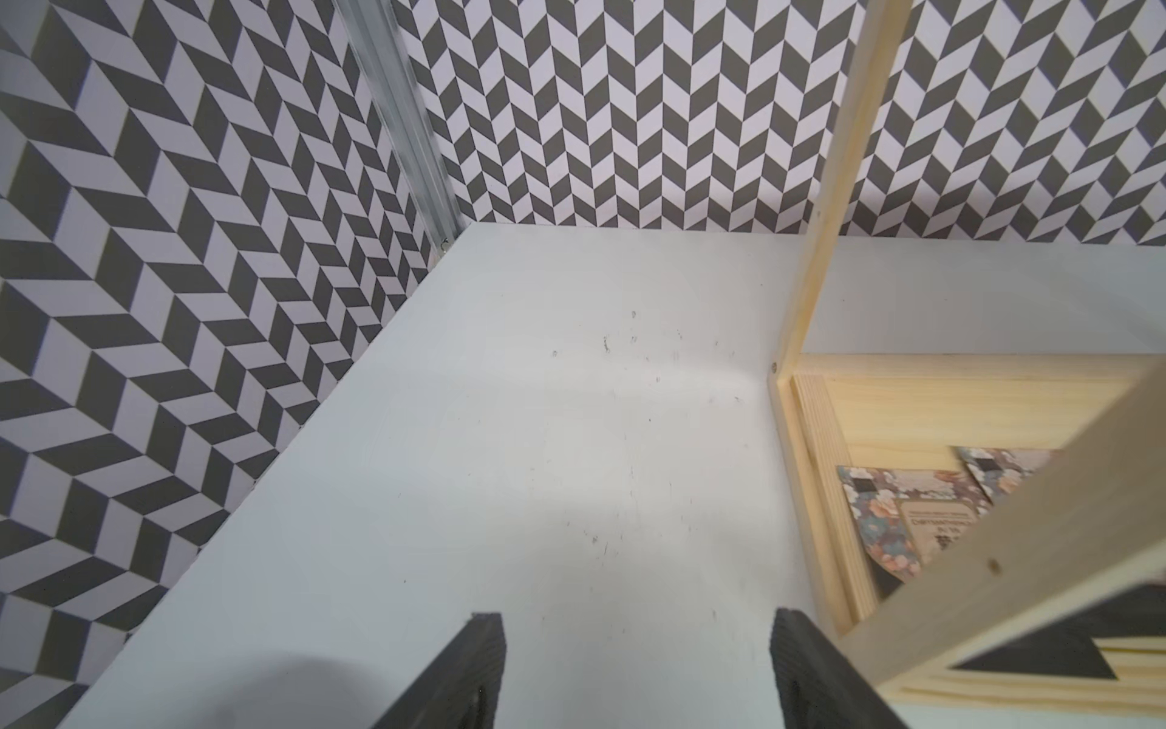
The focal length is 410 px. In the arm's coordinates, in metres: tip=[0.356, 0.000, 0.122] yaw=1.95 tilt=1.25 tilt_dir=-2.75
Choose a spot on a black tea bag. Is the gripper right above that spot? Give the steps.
Black tea bag: pixel (883, 523)
Where the gripper would land: (629, 710)
Offset right in the image ≈ 0.133 m
Offset up in the image ≈ 0.072 m
Image right, in the arm's axes = (cos(yaw), sin(yaw)) = (cos(1.95), sin(1.95)) = (-0.370, 0.929)
Image up, in the arm's axes = (-sin(yaw), cos(yaw)) = (-0.929, -0.370)
Move = offset right × image right + offset up × image up = 0.133 × (-0.370, 0.929) + 0.072 × (-0.929, -0.370) = (-0.116, 0.097) m
Goal = tip + move = (0.356, 0.000) + (-0.116, 0.097) = (0.240, 0.097) m
Length of the move = √((-0.116)² + 0.097²) = 0.151 m
Lined up (within 0.02 m)? 0.151 ≥ 0.02, so no
